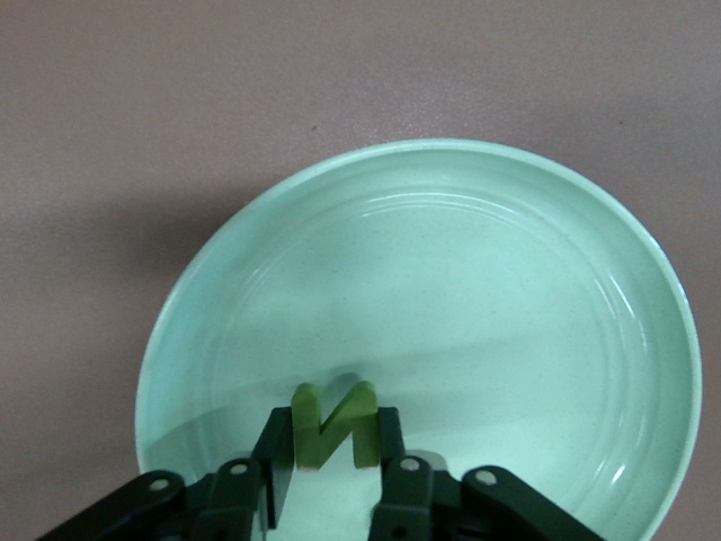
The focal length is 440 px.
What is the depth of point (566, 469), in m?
0.181
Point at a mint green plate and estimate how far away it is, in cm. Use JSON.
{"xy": [507, 292], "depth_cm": 16.6}
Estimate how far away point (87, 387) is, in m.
0.162
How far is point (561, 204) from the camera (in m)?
0.149
